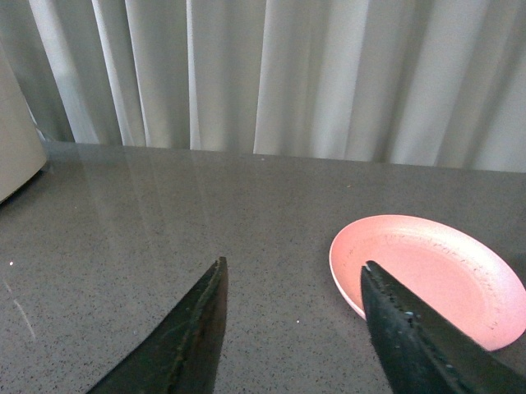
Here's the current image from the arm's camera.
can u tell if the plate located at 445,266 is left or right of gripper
right
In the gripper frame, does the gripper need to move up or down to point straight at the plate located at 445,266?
down
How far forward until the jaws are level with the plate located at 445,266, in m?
0.259
